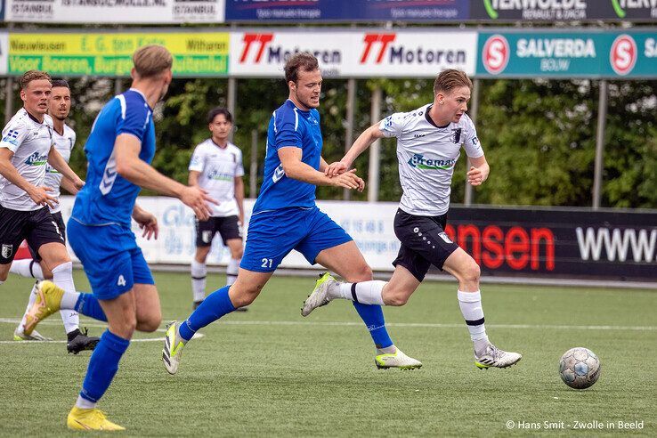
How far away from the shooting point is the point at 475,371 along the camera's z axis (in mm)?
16922

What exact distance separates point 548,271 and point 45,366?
896 inches

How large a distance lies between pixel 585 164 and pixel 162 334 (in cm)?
3955

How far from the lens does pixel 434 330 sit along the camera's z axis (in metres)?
23.4

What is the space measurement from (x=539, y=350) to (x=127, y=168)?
9.87 metres

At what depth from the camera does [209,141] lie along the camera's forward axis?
2728cm

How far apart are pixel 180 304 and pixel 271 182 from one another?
12.4m

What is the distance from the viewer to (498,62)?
43.6 m

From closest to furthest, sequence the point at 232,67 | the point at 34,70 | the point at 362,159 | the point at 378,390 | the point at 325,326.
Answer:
the point at 378,390 → the point at 34,70 → the point at 325,326 → the point at 232,67 → the point at 362,159

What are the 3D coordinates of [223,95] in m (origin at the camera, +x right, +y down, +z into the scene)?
(-2.78, -3.27, 58.12)

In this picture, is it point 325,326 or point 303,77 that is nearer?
point 303,77

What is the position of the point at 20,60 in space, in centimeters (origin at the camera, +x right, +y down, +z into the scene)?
(-699, -360, 4959)

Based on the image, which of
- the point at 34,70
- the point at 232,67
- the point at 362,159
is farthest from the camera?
the point at 362,159

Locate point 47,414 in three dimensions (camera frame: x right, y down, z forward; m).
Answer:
(-1.57, 1.09, 12.27)

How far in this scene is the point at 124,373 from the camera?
15.6 meters

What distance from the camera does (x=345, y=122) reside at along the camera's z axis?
56.7 metres

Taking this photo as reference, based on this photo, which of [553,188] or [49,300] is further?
[553,188]

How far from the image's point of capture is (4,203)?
59.8 feet

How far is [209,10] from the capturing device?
4650 cm

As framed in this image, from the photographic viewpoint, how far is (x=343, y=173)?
14562 millimetres

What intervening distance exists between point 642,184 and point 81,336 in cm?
4029

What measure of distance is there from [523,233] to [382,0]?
317 inches

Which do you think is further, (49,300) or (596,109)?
(596,109)
